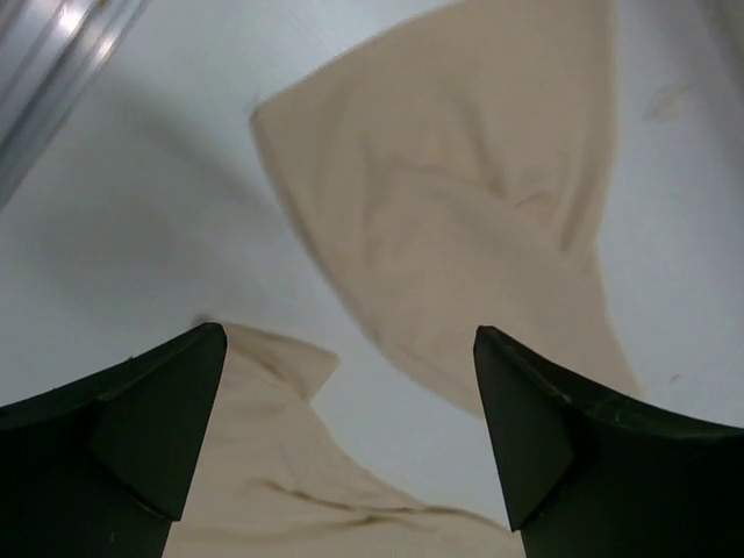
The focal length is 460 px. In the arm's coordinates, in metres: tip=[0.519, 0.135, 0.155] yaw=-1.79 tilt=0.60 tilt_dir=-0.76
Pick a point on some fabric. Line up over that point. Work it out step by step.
Fabric: at (440, 162)
Going straight down, the gripper lands at: (280, 230)
Gap right in the picture ≈ 0.100 m
Gap up in the picture ≈ 0.036 m
Picture right, in the arm's axes = (cos(yaw), sin(yaw)) = (cos(-1.79), sin(-1.79)) = (-0.217, -0.976)
Picture up, in the arm's axes = (-sin(yaw), cos(yaw)) = (0.976, -0.217)
Move = gap right × picture right + gap up × picture up = 0.100 × (-0.217, -0.976) + 0.036 × (0.976, -0.217) = (0.013, -0.105) m
Target = tip + move = (0.519, 0.135) + (0.013, -0.105) = (0.532, 0.030) m
Distance to move = √(0.013² + (-0.105)²) = 0.106 m
Lined up before the move (within 0.02 m)? 0.106 ≥ 0.02, so no
